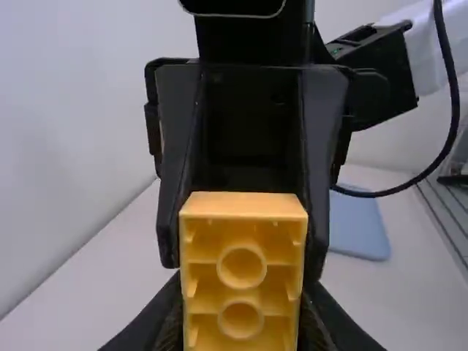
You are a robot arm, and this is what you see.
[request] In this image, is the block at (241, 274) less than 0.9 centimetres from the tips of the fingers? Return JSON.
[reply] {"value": false}
